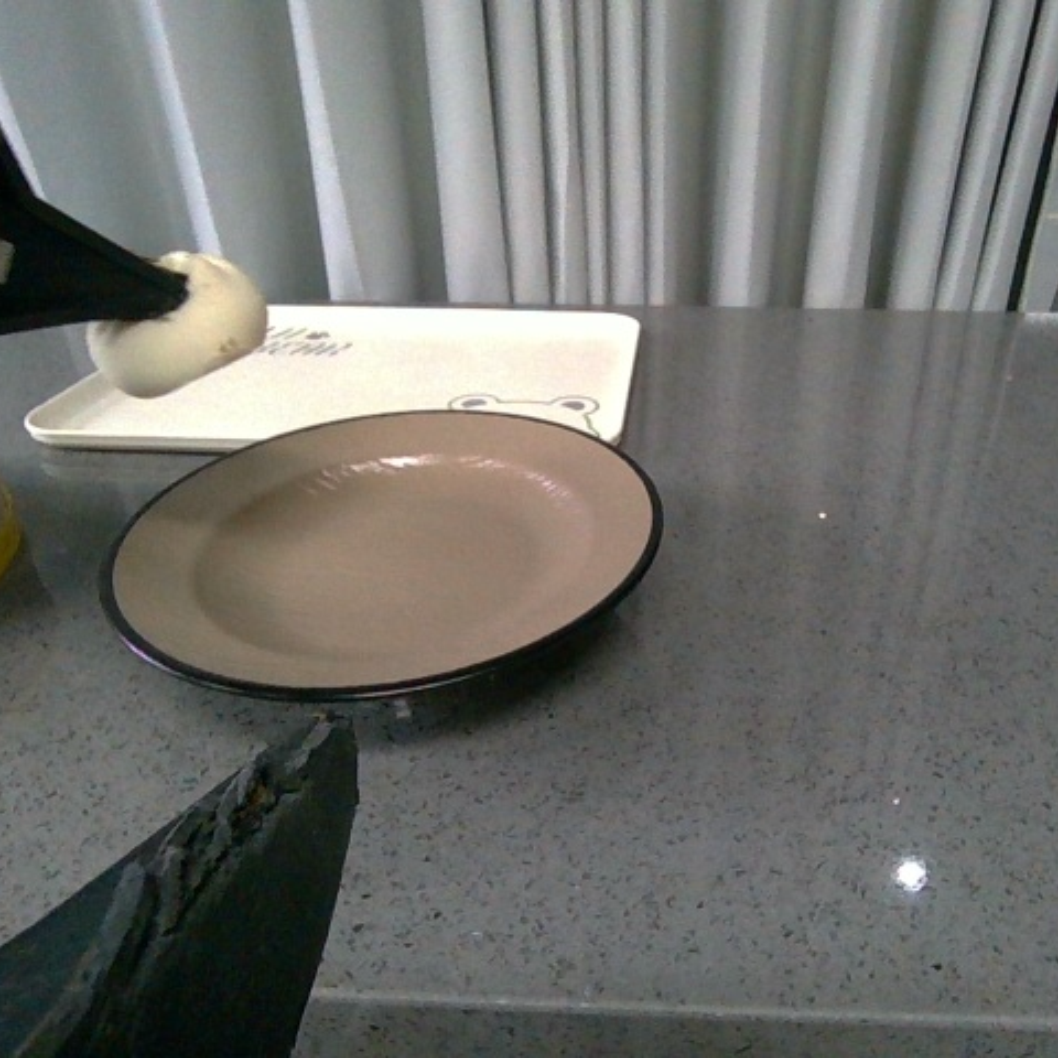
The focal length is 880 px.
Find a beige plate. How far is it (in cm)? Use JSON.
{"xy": [378, 556], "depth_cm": 39.6}
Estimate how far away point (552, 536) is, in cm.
40.0
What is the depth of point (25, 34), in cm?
72.0
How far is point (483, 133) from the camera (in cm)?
73.6
